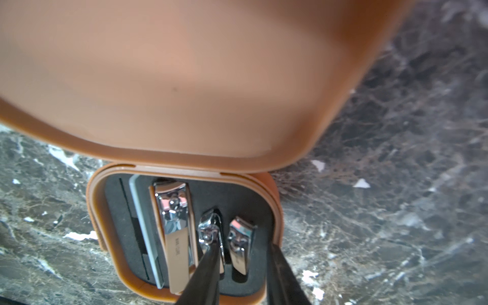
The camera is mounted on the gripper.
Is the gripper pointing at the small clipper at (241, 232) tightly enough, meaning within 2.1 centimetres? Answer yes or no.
Yes.
